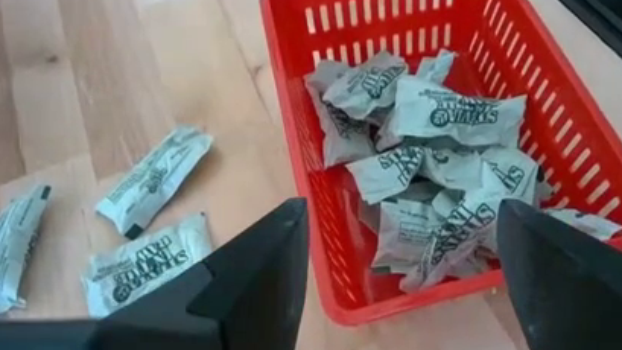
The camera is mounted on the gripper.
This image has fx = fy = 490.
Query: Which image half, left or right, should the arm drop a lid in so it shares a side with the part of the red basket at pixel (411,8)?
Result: right
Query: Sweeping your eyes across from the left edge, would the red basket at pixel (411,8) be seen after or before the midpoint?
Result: after
